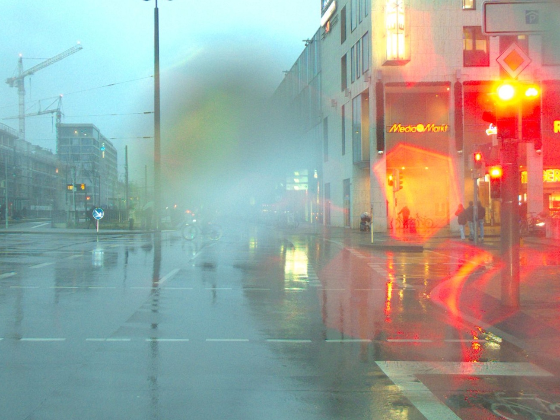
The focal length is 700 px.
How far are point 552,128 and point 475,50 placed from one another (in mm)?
41877

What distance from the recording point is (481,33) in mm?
10860

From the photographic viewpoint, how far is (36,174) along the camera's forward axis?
3767 cm

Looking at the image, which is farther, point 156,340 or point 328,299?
point 328,299

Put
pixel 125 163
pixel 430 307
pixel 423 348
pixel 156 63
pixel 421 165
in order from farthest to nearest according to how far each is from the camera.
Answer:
pixel 421 165, pixel 156 63, pixel 125 163, pixel 430 307, pixel 423 348

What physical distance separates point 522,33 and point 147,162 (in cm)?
3053

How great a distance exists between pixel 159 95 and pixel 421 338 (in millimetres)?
39170

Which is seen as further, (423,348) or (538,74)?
(538,74)

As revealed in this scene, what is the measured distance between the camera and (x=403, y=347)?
7.71 metres

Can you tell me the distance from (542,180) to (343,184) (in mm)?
14865

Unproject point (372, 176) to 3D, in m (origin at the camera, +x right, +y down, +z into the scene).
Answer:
(6.03, -2.07, 46.15)

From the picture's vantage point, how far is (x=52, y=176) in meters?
38.1

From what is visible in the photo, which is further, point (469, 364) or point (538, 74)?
point (538, 74)

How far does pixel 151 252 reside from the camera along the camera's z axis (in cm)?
4400

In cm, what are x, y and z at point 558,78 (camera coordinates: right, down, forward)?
(1808, -814, 4635)

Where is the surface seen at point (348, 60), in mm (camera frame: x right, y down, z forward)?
(5121, -10726, 52811)

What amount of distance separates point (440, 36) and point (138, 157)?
2995 centimetres

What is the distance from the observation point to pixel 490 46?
35.7ft

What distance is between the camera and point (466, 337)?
27.8 ft

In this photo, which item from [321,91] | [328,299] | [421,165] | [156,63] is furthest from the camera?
[321,91]

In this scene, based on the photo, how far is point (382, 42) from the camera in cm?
1115

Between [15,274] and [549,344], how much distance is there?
429 inches

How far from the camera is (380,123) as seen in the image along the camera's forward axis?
1786 inches
